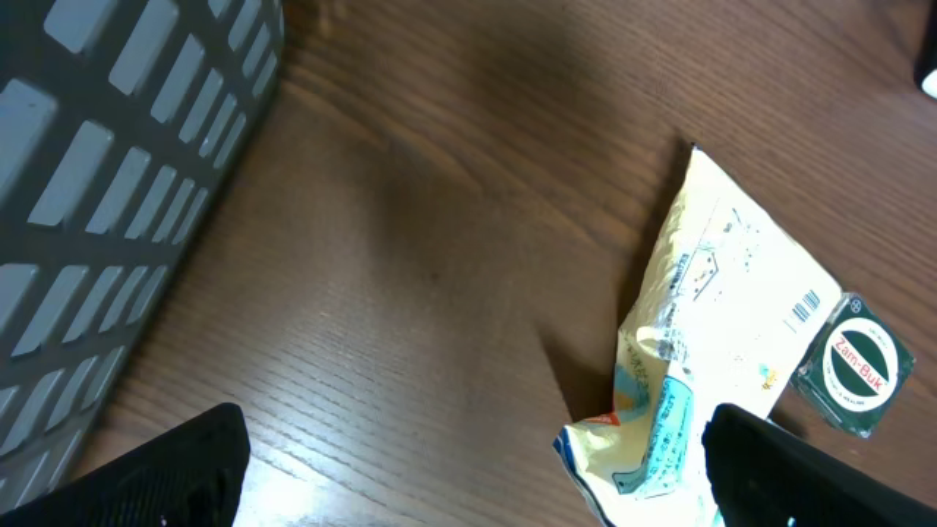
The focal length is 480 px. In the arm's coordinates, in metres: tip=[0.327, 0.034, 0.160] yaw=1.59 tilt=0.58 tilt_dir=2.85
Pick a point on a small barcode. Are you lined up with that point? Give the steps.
Small barcode: at (801, 309)
Where the gripper would land: (409, 352)
Offset right in the image ~ 0.214 m
Offset up in the image ~ 0.025 m
Image right, in the arm's axes = (cos(yaw), sin(yaw)) = (cos(1.59), sin(1.59)) = (-0.019, 1.000)
Image up, in the arm's axes = (-sin(yaw), cos(yaw)) = (-1.000, -0.019)
Move = offset right * image right + offset up * image up = 0.214 * (-0.019, 1.000) + 0.025 * (-1.000, -0.019) = (-0.029, 0.214) m
Target = tip + move = (0.327, 0.034) + (-0.029, 0.214) = (0.298, 0.248) m
Length of the move = sqrt((-0.029)**2 + 0.214**2) = 0.216 m
Lined up (within 0.02 m)? 0.216 >= 0.02, so no
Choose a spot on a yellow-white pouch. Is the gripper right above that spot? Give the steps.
Yellow-white pouch: at (729, 312)
Where the gripper would land: (409, 352)
Offset right in the image ~ 0.163 m
Offset up in the image ~ 0.023 m
Image right, in the arm's axes = (cos(yaw), sin(yaw)) = (cos(1.59), sin(1.59)) = (-0.019, 1.000)
Image up, in the arm's axes = (-sin(yaw), cos(yaw)) = (-1.000, -0.019)
Move = offset right * image right + offset up * image up = 0.163 * (-0.019, 1.000) + 0.023 * (-1.000, -0.019) = (-0.026, 0.163) m
Target = tip + move = (0.327, 0.034) + (-0.026, 0.163) = (0.301, 0.197) m
Length of the move = sqrt((-0.026)**2 + 0.163**2) = 0.165 m
Lined up (within 0.02 m)? 0.165 >= 0.02, so no
